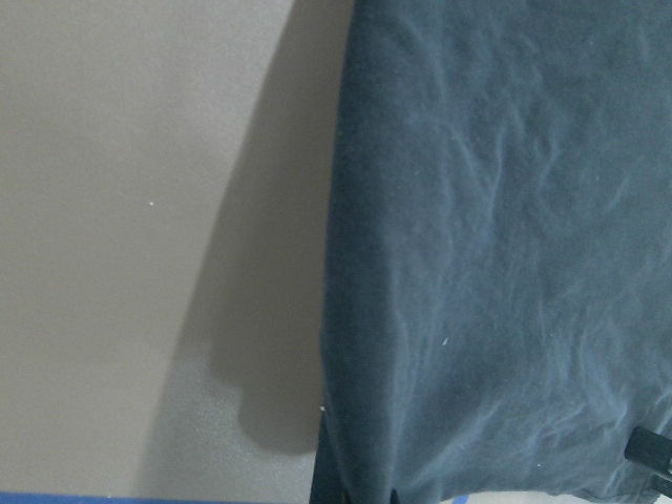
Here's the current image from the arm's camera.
Prompt: Compare the spot at pixel column 106, row 399 with the spot at pixel column 645, row 81: which one is closer to the camera?
Response: The spot at pixel column 106, row 399

Prompt: Based on this photo, what's the distance between the spot at pixel column 645, row 81 and the spot at pixel column 79, row 27?
Response: 23.4 cm

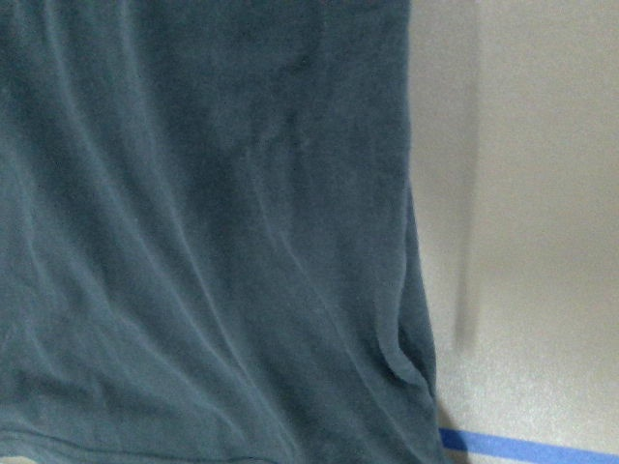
Prompt: Compare the spot at pixel column 217, row 18 with the spot at pixel column 76, row 388: which one is closer to the camera?
Response: The spot at pixel column 217, row 18

Prompt: Based on this photo, what's the distance between the spot at pixel column 257, row 93 and the spot at pixel column 158, row 430?
Response: 17.4 cm

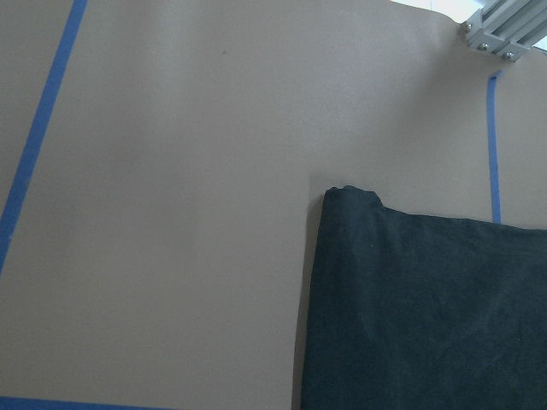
Prompt: Compare the spot at pixel column 196, row 311 with the spot at pixel column 446, row 90: which one is closer to the camera?
Response: The spot at pixel column 196, row 311

Prompt: Based on this photo, what's the distance between the spot at pixel column 351, row 139 and the spot at pixel column 500, row 131?
Response: 17.0 cm

